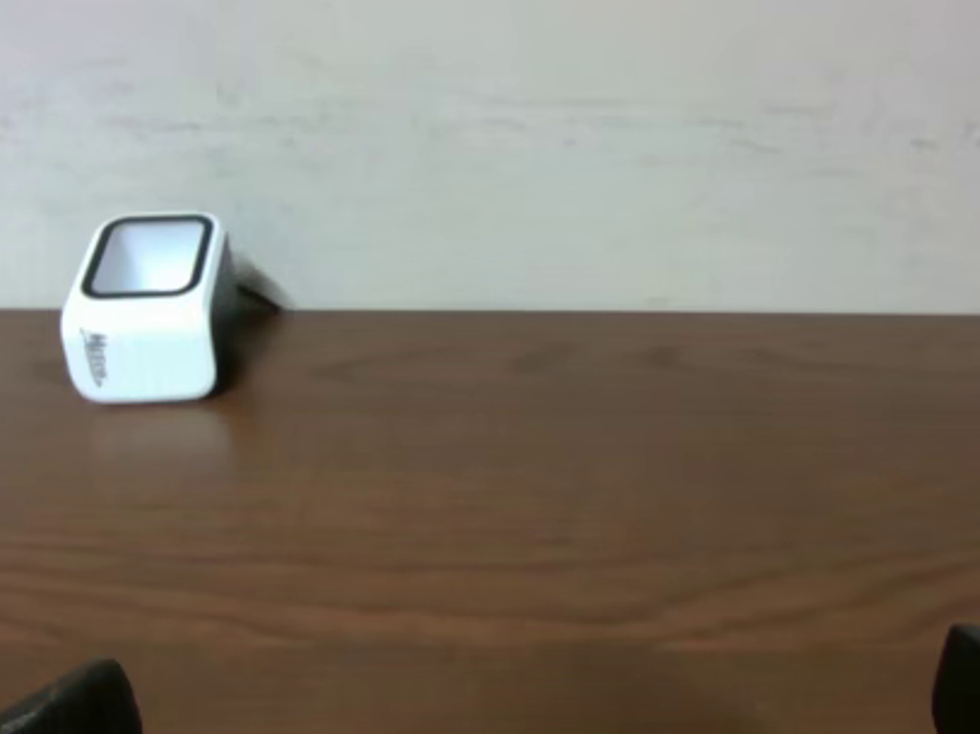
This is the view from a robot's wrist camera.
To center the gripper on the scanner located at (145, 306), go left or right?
left
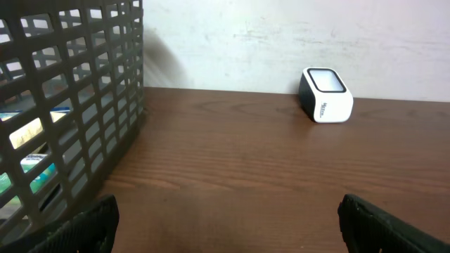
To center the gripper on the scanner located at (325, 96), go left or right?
right
